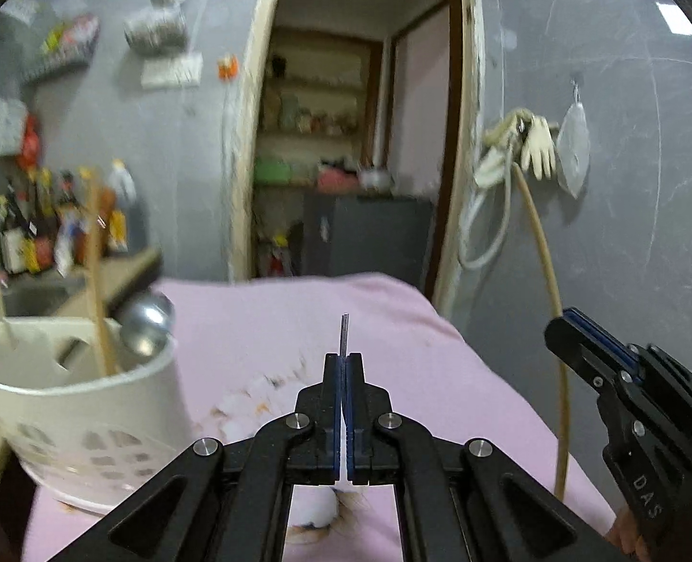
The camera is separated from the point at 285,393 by 27.5 cm.
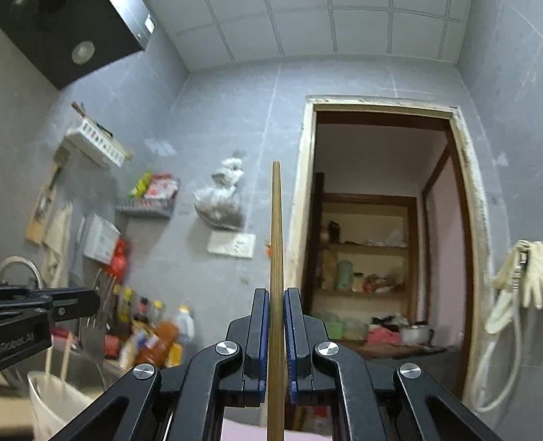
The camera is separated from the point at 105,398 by 5.0 cm.
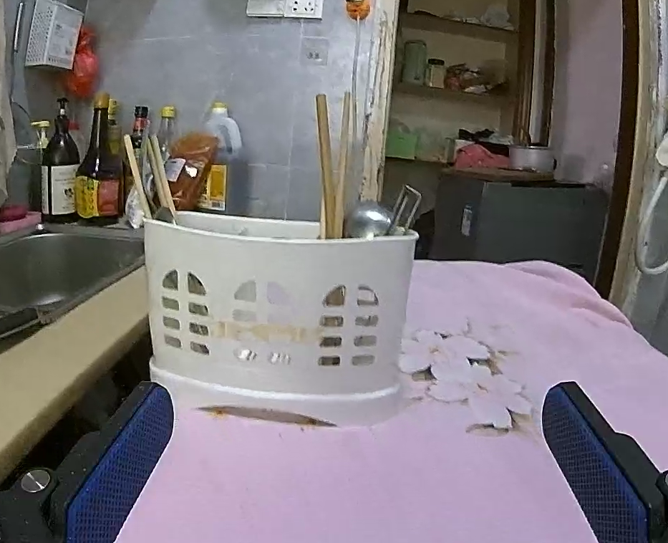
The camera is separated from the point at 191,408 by 29.0 cm.
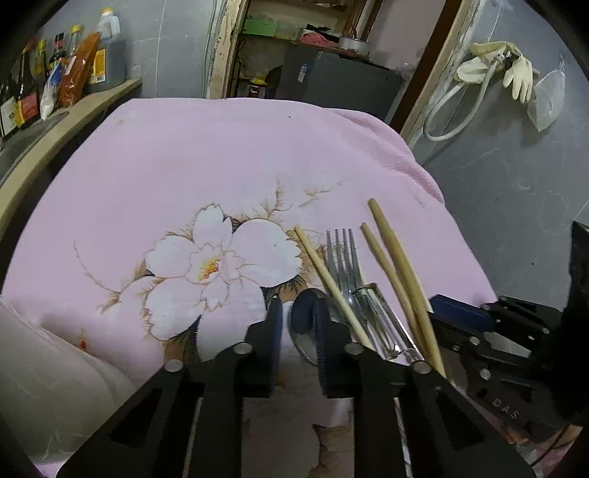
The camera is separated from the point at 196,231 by 14.0 cm.
